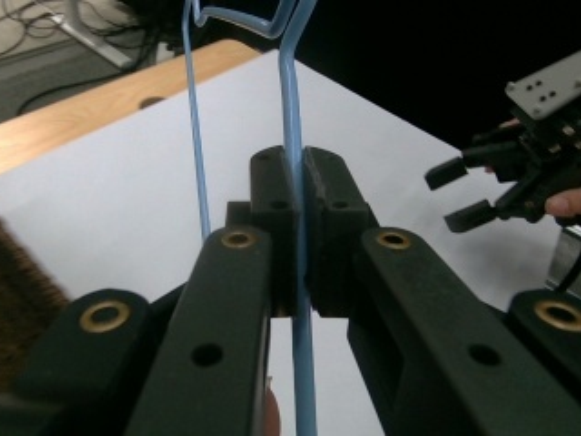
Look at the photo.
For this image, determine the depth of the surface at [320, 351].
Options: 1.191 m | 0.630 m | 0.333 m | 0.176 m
0.333 m
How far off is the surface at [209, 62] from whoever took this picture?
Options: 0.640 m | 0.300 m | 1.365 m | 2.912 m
0.640 m
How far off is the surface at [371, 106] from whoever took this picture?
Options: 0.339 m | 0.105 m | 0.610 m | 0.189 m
0.610 m
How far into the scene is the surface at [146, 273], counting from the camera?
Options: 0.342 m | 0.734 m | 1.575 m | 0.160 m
0.342 m
